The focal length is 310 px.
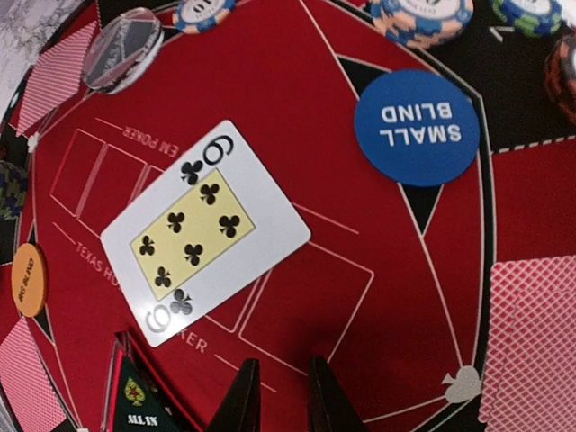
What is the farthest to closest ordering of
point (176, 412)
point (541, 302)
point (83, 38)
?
point (83, 38)
point (176, 412)
point (541, 302)

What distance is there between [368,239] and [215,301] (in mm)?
64

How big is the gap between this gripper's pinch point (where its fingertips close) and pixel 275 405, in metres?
0.026

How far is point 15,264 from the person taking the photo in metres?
0.159

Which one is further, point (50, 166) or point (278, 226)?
point (50, 166)

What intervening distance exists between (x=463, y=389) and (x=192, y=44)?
0.201m

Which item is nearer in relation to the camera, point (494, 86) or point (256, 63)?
point (494, 86)

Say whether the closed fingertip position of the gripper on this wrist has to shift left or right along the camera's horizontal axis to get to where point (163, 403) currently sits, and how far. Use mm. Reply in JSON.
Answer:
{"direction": "left", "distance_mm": 53}

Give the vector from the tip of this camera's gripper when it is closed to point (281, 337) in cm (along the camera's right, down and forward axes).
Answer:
(-0.1, -0.6, 1.6)

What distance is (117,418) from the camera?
0.118 metres

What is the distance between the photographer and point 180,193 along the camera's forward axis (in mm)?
130

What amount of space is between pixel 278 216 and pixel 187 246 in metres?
0.041

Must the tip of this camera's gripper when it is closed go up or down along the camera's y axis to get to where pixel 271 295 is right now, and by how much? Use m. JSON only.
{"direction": "up", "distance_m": 0.021}

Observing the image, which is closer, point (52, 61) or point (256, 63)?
point (256, 63)

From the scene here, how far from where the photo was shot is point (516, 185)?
0.307ft

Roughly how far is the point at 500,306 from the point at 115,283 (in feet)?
0.543

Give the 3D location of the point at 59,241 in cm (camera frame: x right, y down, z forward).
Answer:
(-13.0, 1.6, 15.0)

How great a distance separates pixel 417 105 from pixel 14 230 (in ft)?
0.850

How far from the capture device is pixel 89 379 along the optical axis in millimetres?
131

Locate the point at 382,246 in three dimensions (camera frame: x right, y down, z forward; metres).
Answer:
(0.036, 0.011, 0.105)

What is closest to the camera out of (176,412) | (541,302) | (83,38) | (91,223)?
(541,302)

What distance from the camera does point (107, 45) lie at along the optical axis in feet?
0.519

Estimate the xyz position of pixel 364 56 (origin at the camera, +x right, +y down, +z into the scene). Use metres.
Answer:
(0.036, -0.067, 0.118)

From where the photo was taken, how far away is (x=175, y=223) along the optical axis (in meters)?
0.129

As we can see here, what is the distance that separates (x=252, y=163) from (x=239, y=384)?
0.082m

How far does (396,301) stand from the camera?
101 mm

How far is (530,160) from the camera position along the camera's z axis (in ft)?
0.304
